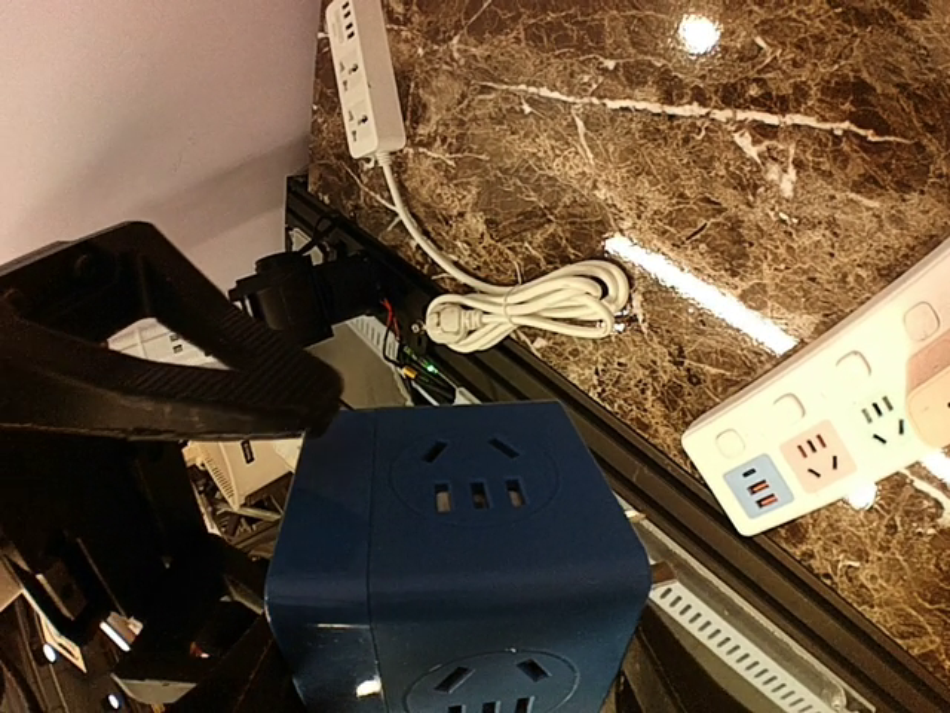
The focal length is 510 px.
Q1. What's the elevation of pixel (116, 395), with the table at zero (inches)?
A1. 11.0 inches.

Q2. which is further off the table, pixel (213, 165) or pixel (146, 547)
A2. Pixel (146, 547).

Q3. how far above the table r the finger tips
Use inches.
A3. 9.3 inches.

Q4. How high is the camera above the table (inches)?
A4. 10.9 inches.

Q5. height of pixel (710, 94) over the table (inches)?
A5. 0.0 inches.

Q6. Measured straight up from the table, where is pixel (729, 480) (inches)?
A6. 1.2 inches.

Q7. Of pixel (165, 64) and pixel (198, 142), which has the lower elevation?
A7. Pixel (198, 142).

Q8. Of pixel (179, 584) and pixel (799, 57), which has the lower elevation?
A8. Pixel (799, 57).

